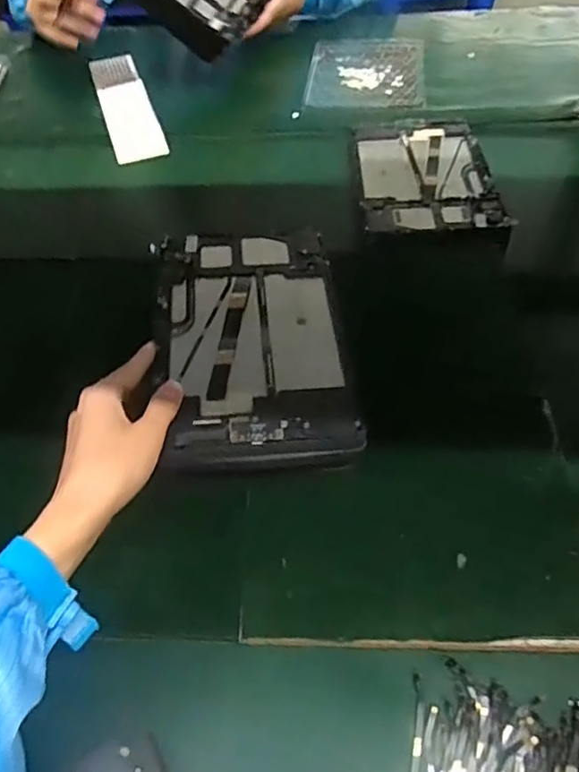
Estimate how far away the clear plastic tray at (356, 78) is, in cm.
90.1
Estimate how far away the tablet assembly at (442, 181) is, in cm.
71.6
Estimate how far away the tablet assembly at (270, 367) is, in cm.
49.8
